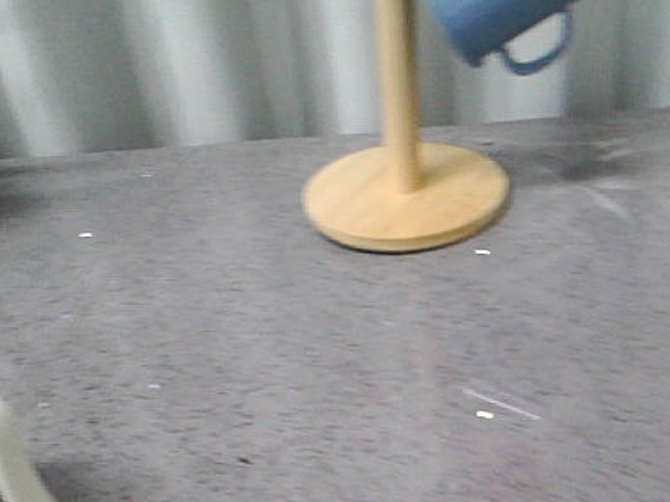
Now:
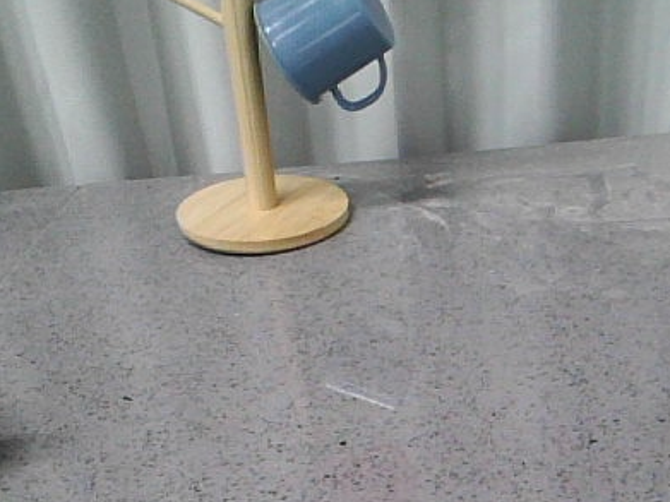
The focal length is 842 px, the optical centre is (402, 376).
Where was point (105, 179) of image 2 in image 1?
[225, 139]
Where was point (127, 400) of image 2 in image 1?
[245, 463]
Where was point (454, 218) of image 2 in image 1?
[638, 207]
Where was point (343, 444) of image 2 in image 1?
out of view
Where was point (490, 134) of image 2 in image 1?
out of view
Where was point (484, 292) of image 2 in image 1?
out of view
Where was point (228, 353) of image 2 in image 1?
[364, 400]
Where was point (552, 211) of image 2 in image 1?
out of view
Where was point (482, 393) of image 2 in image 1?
out of view
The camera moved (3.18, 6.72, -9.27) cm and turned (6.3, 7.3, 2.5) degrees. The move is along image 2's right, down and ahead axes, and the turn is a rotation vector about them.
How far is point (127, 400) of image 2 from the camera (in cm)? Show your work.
Match in image 1: (245, 463)
Lens distortion: small
Corrected for the turn = (245, 463) rotated by (-6.3, -7.3, -2.5) degrees = (133, 572)
Parallax in y = 572 - 400 = 172 px
Pixels from centre = 572 - 376 = 196 px
Depth = (focal length * move down - pixels from centre * move ahead) / parallax = (842 * 6.72 - 196 * (-9.27)) / 172 = (5658.24 - (-1816.92)) / 172 = 7475.16 / 172 = 43.5 cm
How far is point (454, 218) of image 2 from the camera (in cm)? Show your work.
Match in image 1: (638, 207)
Lens distortion: small
Corrected for the turn = (638, 207) rotated by (-6.3, -7.3, -2.5) degrees = (518, 297)
Parallax in y = 297 - 218 = 79 px
Pixels from centre = 297 - 376 = -79 px
Depth = (focal length * move down - pixels from centre * move ahead) / parallax = (842 * 6.72 - (-79) * (-9.27)) / 79 = (5658.24 - 732.33) / 79 = 4925.91 / 79 = 62.4 cm
